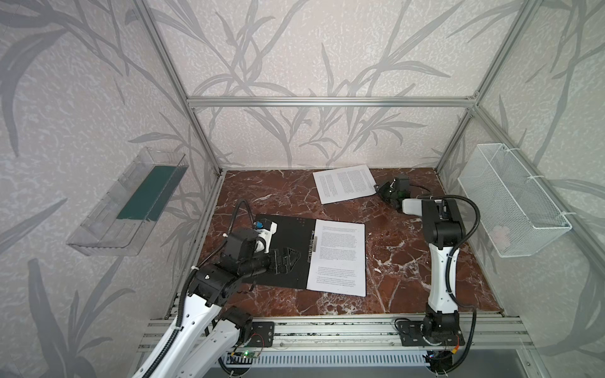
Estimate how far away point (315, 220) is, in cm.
102.1
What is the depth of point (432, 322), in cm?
66.5
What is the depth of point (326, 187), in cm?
116.1
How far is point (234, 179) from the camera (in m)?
1.202
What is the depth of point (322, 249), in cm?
94.3
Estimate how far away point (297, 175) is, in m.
1.219
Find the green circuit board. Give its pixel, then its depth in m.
(247, 356), 0.715 m
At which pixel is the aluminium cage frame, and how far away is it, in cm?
(259, 323), 76.8 cm
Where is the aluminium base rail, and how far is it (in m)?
(374, 333), 0.768 m
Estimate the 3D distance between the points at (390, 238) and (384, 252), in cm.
7.3
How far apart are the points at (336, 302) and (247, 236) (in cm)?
46.6
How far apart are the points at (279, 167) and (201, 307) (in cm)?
88.7
